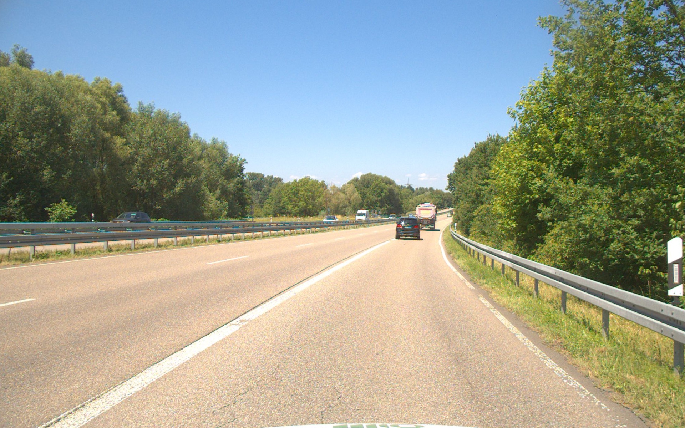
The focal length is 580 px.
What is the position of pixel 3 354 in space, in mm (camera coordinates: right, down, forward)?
(-3473, 1384, 5802)

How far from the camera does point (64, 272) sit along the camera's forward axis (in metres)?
13.5

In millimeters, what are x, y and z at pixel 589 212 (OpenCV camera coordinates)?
(4592, 35, 10951)

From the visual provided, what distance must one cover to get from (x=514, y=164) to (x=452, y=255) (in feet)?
21.6

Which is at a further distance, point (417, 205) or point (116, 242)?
point (417, 205)

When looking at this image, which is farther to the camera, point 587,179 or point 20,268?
point 20,268

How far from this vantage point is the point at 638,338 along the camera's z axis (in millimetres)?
7795

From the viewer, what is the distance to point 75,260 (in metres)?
16.8

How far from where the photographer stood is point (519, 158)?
728 inches

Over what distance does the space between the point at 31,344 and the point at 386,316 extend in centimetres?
477

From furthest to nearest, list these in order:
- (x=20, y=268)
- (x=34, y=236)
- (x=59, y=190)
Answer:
(x=59, y=190)
(x=34, y=236)
(x=20, y=268)

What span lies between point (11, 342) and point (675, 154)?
10892 millimetres

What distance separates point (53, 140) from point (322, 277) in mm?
40165

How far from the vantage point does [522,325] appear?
8.43 metres

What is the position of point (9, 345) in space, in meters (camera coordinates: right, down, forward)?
(-3.68, 1.40, 6.24)

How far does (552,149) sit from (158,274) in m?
12.1

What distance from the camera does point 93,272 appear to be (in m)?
13.6

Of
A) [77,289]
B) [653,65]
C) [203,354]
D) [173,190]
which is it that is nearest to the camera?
[203,354]

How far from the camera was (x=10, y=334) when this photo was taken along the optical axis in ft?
22.2

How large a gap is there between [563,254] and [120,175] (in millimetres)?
50571

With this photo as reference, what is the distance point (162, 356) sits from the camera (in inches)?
233

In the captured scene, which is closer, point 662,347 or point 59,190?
point 662,347

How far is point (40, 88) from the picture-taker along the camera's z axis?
146 ft
